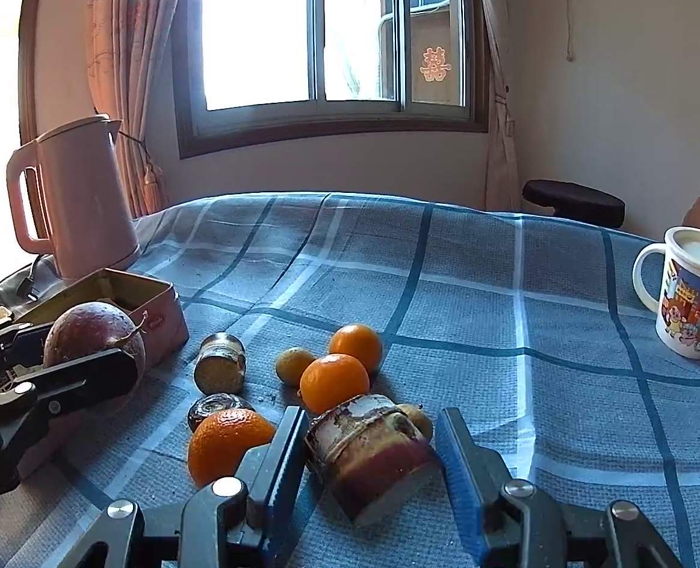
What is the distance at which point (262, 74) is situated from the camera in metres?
1.28

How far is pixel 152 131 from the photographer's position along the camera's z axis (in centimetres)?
99.9

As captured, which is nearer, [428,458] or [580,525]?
[580,525]

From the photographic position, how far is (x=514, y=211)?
2.22 m

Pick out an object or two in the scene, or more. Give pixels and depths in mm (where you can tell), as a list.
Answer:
- small yellow fruit (295, 364): 229 mm
- pink kettle (83, 202): 404 mm
- white printed mug (694, 292)
- blue checked cloth (607, 418): 183 mm
- tin (149, 298)

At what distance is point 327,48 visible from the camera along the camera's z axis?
1.38 meters

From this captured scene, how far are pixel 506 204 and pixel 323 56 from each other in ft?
4.85

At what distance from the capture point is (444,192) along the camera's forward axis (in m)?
2.06

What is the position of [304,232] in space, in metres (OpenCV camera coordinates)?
(-0.053, -0.061, 0.434)

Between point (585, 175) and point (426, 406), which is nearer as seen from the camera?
point (426, 406)

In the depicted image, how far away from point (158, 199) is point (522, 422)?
113.1 centimetres

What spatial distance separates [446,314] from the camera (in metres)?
0.31

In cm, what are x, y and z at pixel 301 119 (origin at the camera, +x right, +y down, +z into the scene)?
(-20.1, -67.5, 140.3)

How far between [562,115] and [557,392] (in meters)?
2.41

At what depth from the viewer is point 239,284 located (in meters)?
0.38

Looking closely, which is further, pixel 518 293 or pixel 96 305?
pixel 518 293

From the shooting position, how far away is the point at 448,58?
1.96 m

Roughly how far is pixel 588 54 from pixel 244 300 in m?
2.50
